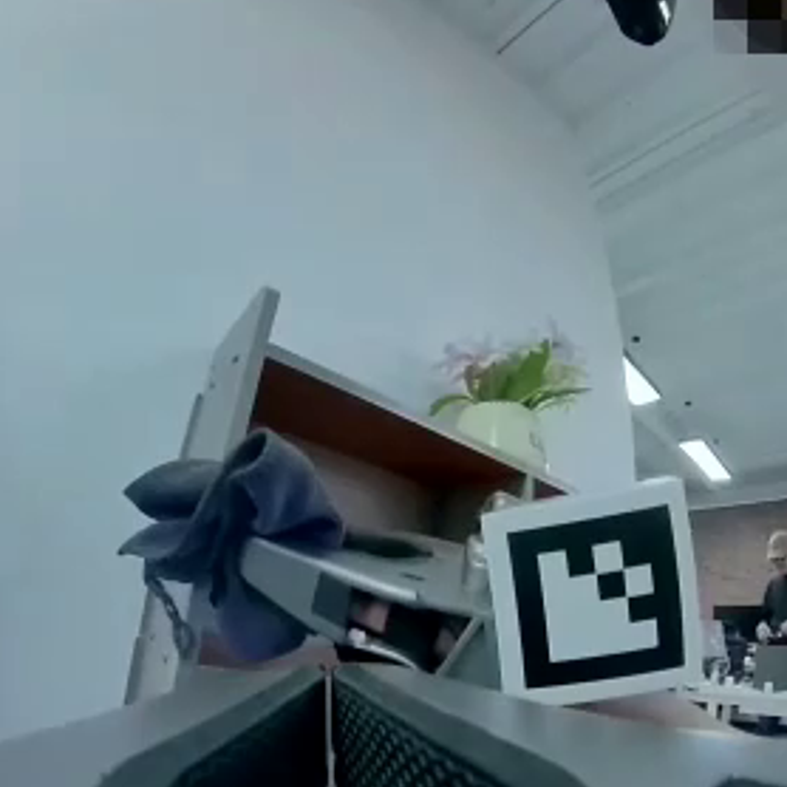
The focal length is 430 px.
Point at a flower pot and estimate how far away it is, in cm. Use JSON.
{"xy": [496, 423], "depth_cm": 46.9}
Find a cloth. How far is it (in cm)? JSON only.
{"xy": [208, 508], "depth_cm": 19.2}
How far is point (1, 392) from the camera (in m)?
0.314
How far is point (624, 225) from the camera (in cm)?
181.0
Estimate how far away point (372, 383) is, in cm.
53.1
